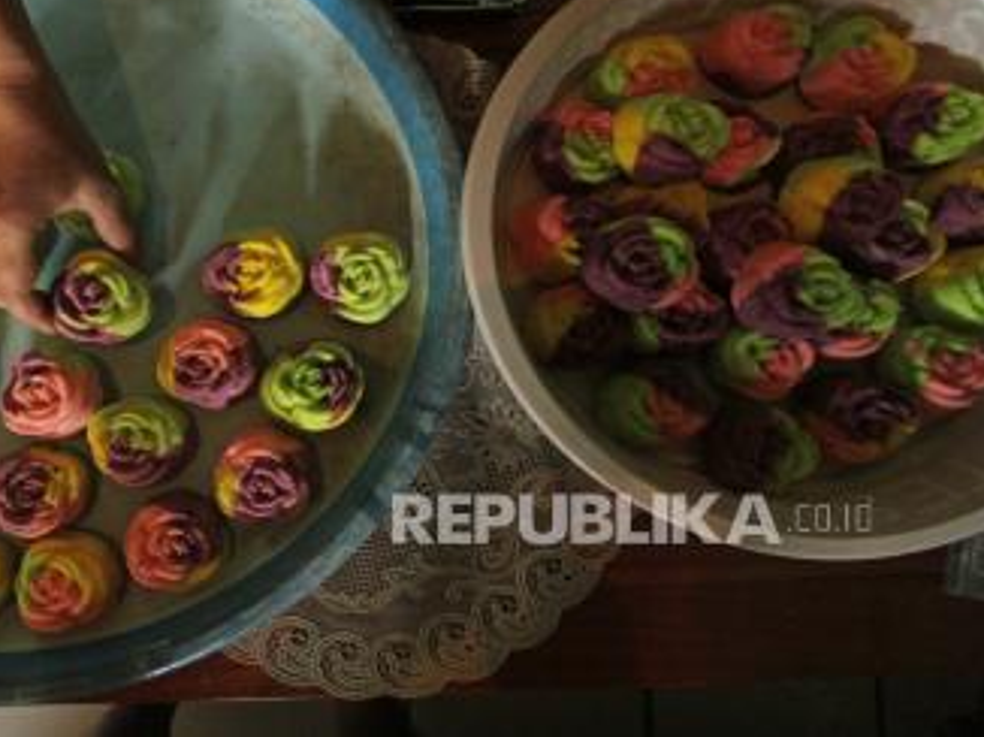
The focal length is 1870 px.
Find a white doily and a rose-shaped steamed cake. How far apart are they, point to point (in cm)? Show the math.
White doily: pixel (439, 587), depth ≈ 97.0 cm
Rose-shaped steamed cake: pixel (813, 300), depth ≈ 89.6 cm
Difference across the image ≈ 22.9 cm
Depth difference = 97.0 − 89.6 = 7.4 cm
Total distance = √(difference across the image² + depth difference²) = √(22.9² + 7.4²) = 24.1 cm
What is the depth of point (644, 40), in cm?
95.2
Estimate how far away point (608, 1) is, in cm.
94.0
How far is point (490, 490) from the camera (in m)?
0.977
